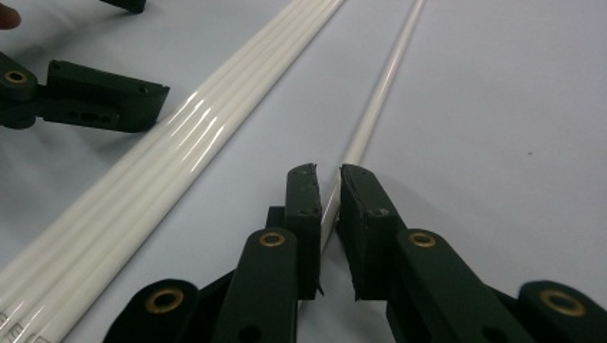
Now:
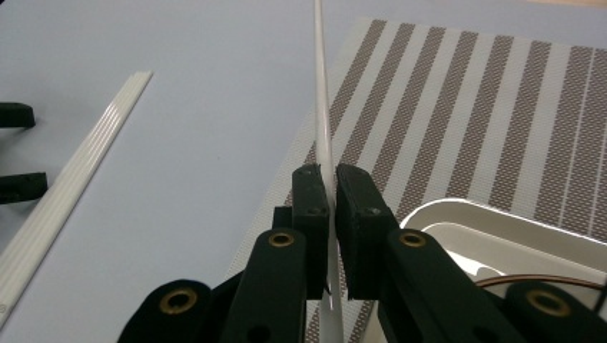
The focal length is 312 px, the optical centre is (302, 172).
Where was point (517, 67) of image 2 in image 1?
out of view
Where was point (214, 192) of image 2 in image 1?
[531, 219]
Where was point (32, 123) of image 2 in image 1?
[140, 8]
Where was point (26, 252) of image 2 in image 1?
[105, 230]
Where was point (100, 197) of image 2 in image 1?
[262, 163]
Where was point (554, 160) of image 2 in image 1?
out of view
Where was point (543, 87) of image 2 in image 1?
out of view
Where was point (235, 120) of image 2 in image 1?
[553, 89]
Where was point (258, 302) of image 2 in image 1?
on the gripper
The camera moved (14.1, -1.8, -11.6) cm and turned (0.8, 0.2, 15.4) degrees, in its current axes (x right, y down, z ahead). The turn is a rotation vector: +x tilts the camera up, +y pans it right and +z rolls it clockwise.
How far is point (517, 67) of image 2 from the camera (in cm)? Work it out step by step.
Match in image 1: out of view, so can't triangulate
Depth by eye ~ 20.6 cm
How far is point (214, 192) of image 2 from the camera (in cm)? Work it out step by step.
Match in image 1: (531, 219)
Lens distortion: small
Without the rotation = (531, 219) rotated by (-0.8, -0.2, -15.4) degrees = (534, 161)
Shift in x = 534 - 214 = 320 px
Pixels from centre = 534 - 302 = 232 px
Depth = (focal length * move right - pixels from centre * move ahead) / shift = (312 * 14.1 - 232 * (-11.6)) / 320 = (4399.2 - (-2691.2)) / 320 = 7090.4 / 320 = 22.2 cm
